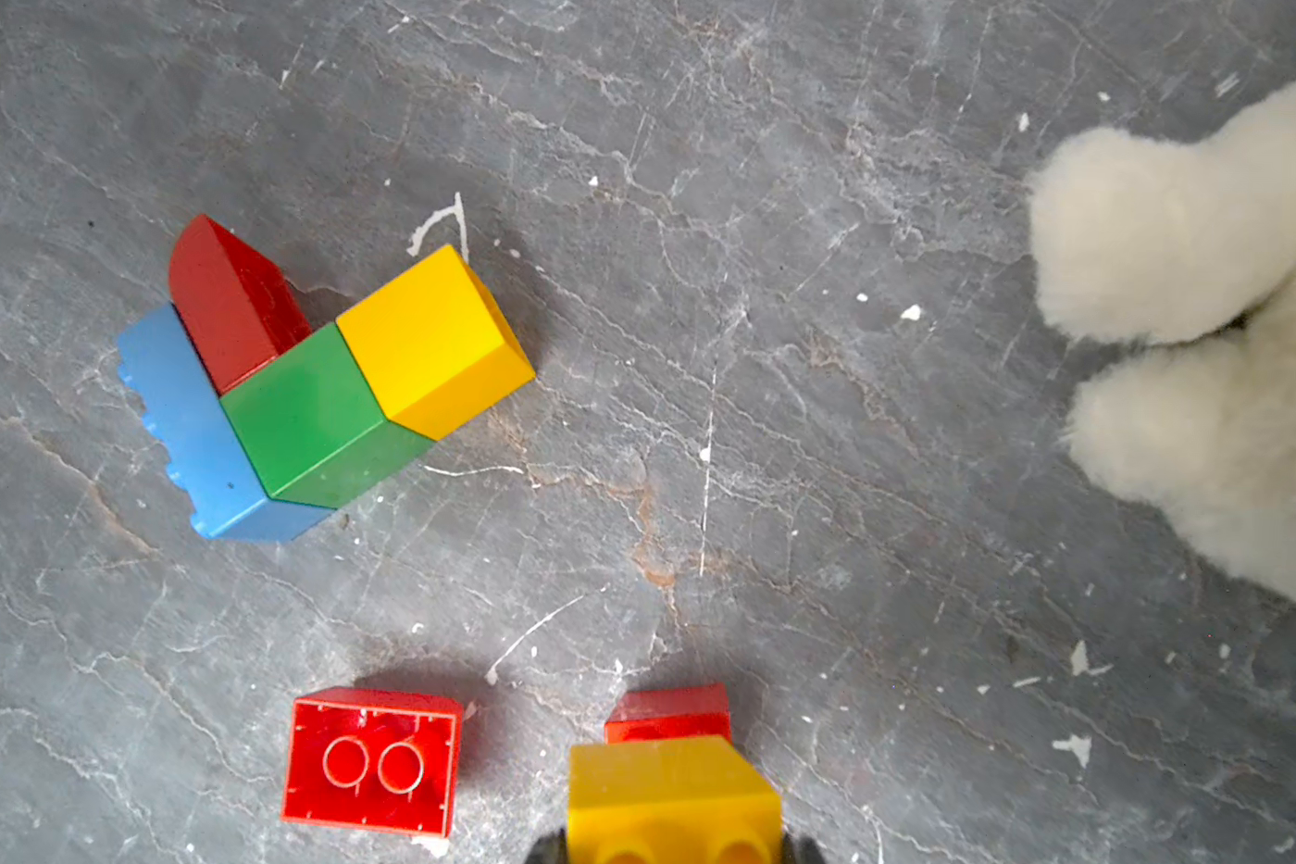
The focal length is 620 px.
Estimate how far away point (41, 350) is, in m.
0.212
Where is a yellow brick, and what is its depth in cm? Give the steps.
Pixel: (432, 343)
Endpoints: (371, 388), (496, 307)
Span in the image = √((496 − 371)² + (388 − 307)²) = 149 px
Real span ≈ 4.0 cm
Depth = focal length × real span ÷ span in the image = 620 × 4.0 ÷ 149 = 16.6 cm
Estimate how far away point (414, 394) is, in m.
0.171
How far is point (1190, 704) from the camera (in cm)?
18.4
